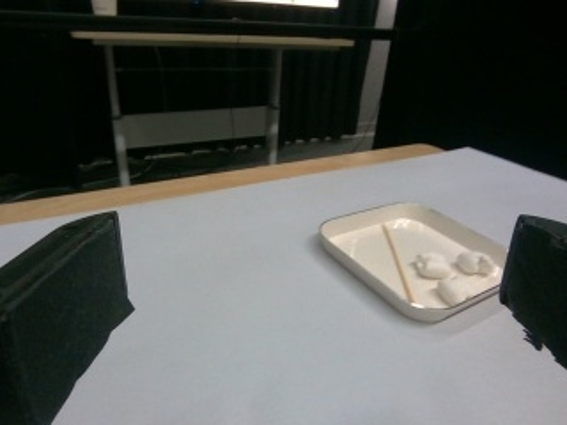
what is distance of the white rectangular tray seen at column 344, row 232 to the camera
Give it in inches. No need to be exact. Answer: Around 16 in.
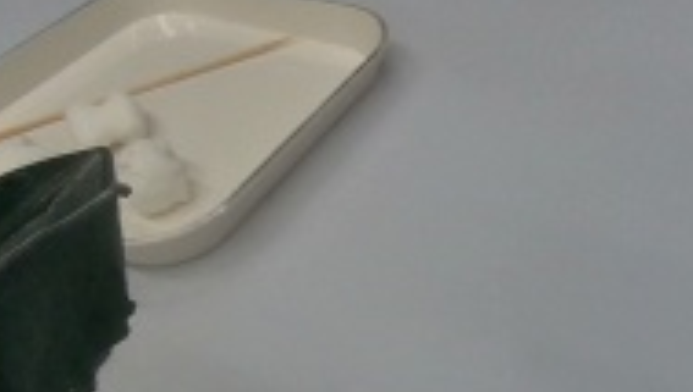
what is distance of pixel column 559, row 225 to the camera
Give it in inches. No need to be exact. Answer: Around 10 in.
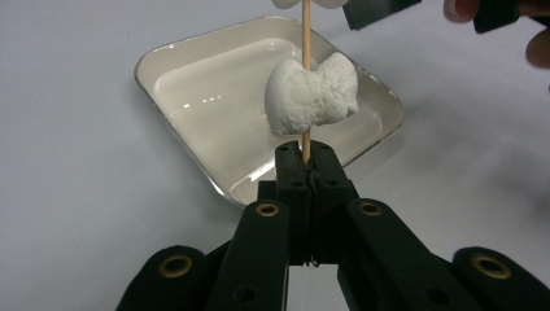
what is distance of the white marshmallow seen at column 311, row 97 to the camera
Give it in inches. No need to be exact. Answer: Around 4 in.
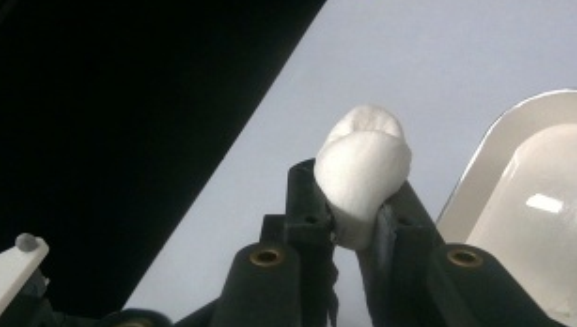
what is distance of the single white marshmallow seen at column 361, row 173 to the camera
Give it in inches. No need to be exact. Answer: Around 3 in.
